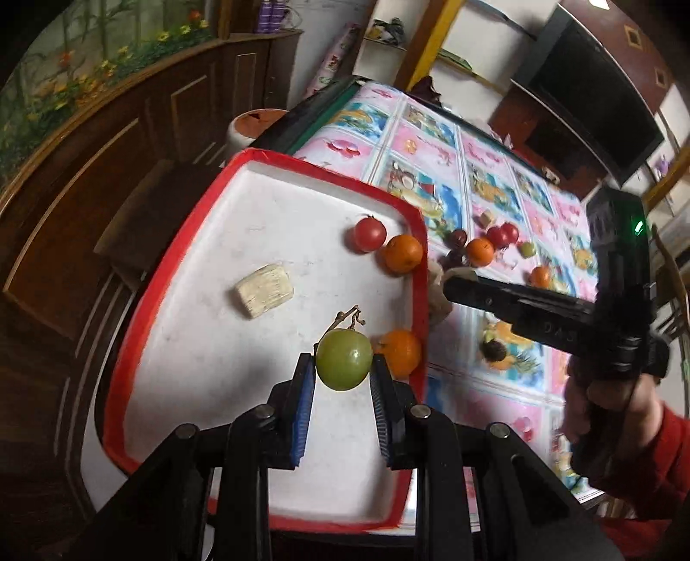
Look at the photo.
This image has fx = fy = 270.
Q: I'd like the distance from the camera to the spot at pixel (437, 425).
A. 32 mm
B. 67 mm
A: B
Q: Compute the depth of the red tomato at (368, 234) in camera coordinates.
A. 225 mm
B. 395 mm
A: A
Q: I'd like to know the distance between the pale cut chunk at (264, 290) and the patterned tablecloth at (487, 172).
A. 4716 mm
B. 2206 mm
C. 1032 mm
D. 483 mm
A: D
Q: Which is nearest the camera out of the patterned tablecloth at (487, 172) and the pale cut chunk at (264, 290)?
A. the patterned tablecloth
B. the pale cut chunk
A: B
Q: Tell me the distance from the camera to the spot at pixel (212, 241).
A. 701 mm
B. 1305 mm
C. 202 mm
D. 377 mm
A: C
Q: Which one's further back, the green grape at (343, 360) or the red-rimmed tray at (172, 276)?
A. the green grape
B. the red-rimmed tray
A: B
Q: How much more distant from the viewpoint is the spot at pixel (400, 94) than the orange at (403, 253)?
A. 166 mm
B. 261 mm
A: B
